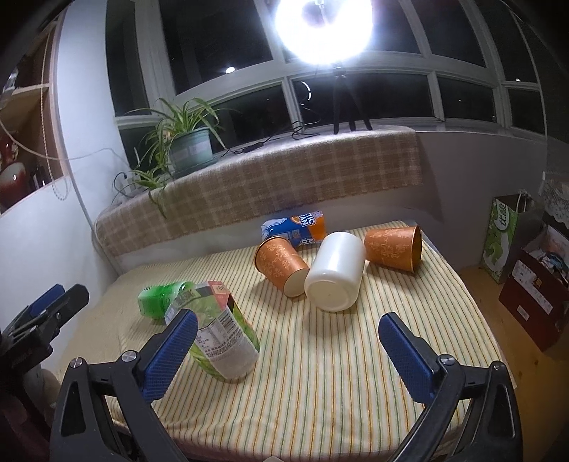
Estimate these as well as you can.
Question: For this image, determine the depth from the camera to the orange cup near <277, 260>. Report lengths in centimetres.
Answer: ~32.5 centimetres

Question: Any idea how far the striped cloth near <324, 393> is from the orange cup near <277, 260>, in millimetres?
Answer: ~197 millimetres

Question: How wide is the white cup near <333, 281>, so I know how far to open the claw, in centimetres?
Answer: ~6.6 centimetres

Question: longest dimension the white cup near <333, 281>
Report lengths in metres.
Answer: ~0.114 metres

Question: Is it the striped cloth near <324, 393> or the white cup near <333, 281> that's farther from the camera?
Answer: The white cup

